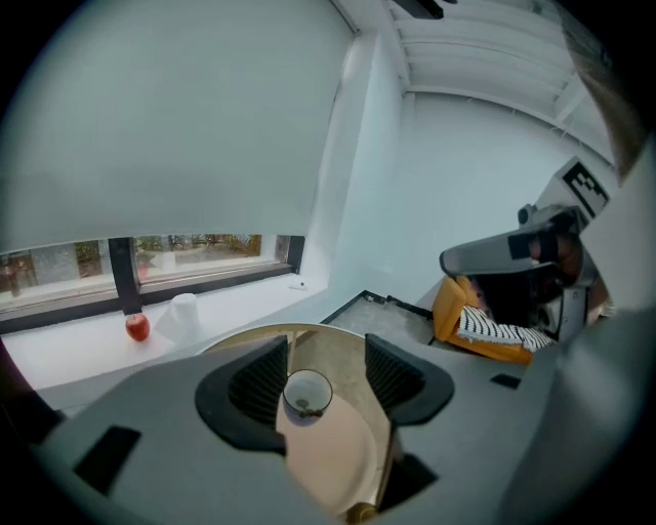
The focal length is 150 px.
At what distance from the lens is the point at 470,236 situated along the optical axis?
1.26m

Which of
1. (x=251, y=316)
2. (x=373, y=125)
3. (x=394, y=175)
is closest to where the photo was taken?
(x=251, y=316)

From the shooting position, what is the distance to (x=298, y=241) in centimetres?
103.2

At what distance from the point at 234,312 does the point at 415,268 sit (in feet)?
5.65

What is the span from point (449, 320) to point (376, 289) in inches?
38.03

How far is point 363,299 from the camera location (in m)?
1.77

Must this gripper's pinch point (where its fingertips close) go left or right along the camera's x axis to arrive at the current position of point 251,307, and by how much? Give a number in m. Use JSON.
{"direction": "left", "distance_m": 0.330}

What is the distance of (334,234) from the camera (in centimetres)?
89.6

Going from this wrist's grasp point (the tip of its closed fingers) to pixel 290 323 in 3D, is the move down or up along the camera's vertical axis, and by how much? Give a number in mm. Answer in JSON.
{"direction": "down", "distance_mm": 143}

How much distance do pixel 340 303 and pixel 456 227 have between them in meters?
1.43

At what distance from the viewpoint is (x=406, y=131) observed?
1.38 meters

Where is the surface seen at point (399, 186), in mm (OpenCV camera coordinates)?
(804, -862, 1549)

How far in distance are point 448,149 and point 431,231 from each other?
972 millimetres

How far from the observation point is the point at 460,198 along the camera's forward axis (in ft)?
4.14

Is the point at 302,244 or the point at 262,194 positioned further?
the point at 302,244

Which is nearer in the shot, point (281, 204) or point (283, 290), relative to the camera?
point (281, 204)

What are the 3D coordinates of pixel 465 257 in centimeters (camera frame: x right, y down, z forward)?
(11.1, -0.4, 10.0)

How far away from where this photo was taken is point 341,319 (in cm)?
131.6

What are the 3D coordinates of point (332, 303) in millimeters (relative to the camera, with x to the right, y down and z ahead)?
(36, 300, 1122)

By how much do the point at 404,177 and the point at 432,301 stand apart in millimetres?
1441

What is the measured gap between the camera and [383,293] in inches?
71.28

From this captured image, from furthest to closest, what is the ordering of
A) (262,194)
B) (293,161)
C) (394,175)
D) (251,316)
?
(394,175) > (293,161) > (262,194) > (251,316)

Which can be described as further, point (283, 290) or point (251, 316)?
point (283, 290)

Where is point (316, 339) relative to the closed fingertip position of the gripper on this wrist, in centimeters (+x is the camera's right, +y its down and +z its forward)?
(-4.6, 20.5, 37.5)

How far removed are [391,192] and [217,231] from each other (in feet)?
5.50

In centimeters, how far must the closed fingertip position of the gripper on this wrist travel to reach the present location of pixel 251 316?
55.7

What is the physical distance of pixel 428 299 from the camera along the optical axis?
156.4 cm
